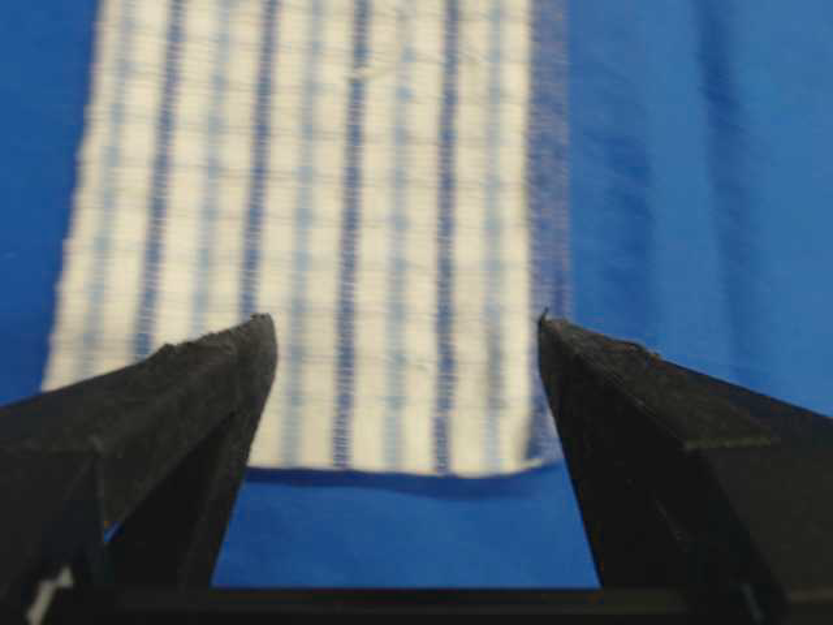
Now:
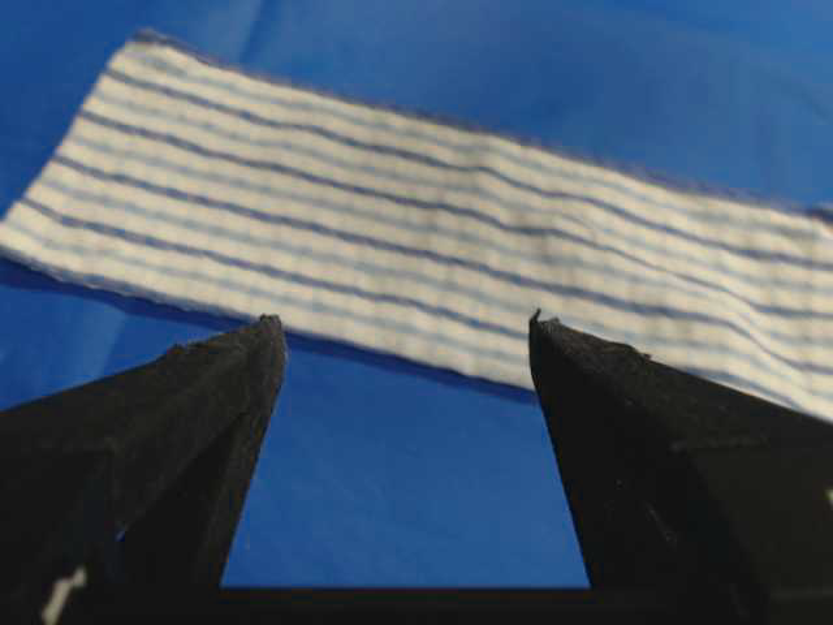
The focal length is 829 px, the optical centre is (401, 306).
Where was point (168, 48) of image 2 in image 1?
out of view
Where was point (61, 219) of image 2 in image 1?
out of view
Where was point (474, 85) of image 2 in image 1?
out of view
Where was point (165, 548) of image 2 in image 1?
on the gripper
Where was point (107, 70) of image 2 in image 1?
out of view
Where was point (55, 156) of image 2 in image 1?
out of view
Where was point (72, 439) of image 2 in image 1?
on the gripper
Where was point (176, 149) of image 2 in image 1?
out of view
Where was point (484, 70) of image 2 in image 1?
out of view
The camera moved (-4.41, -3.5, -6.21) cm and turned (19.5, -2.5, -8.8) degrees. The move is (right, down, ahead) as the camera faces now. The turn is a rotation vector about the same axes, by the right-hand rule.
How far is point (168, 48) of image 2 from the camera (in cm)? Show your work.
Same point in image 1: out of view, so can't triangulate
Depth by eye ≈ 39.3 cm
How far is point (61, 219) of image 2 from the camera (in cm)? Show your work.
Same point in image 1: out of view, so can't triangulate
Depth by eye ≈ 33.9 cm
